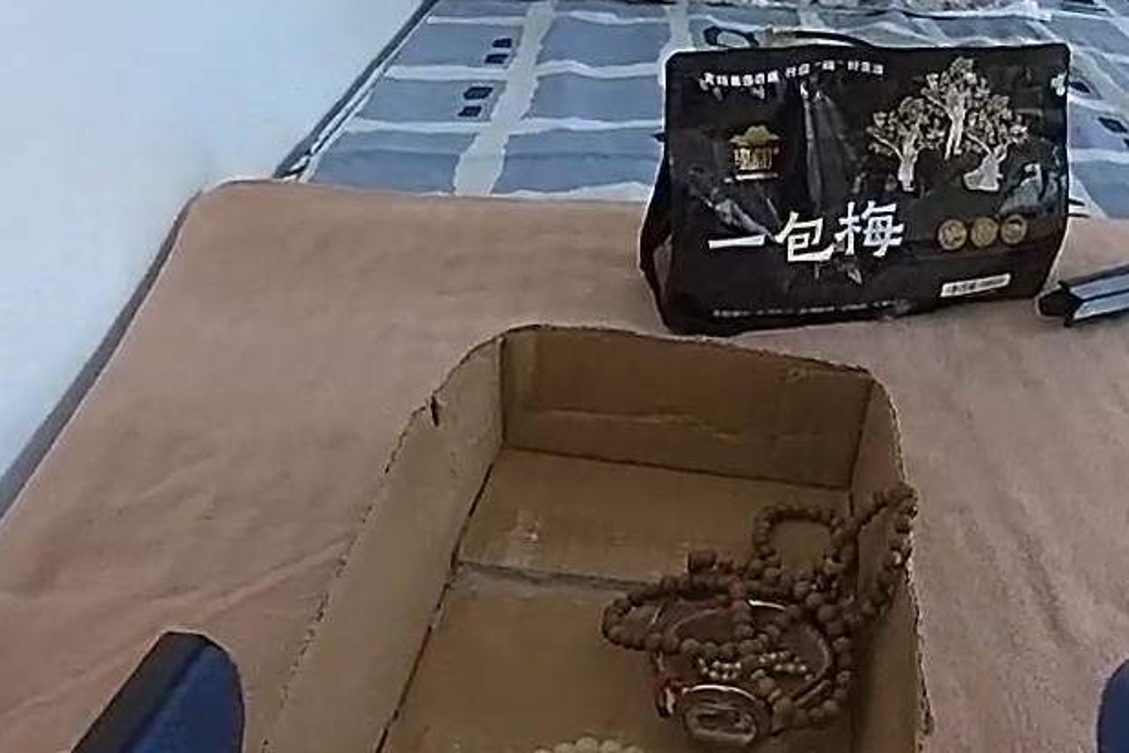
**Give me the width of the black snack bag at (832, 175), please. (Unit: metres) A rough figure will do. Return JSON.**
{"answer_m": 0.15}

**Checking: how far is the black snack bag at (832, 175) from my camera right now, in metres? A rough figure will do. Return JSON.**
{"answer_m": 0.58}

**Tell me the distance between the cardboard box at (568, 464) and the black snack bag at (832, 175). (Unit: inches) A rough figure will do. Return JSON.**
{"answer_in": 8}

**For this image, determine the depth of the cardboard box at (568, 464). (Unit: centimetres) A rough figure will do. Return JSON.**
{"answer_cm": 49}

